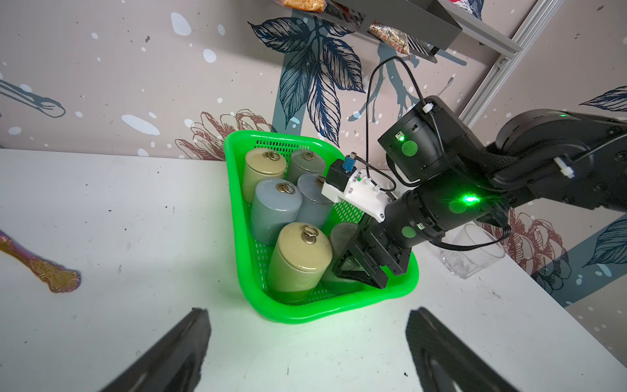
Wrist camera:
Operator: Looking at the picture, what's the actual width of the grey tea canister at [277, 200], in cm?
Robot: ~7.4 centimeters.
